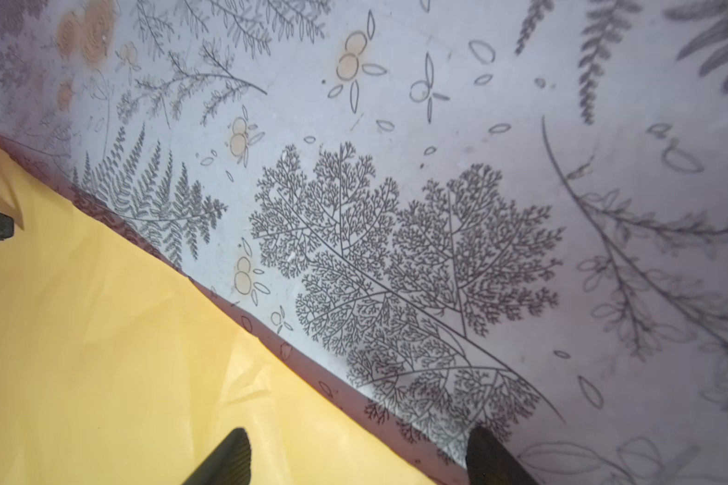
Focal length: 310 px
fingertip plane to the paper @ (112, 378) (centimetres): 8.8
the paper @ (112, 378) sideways correction (centimetres; count left as positive): 16.1
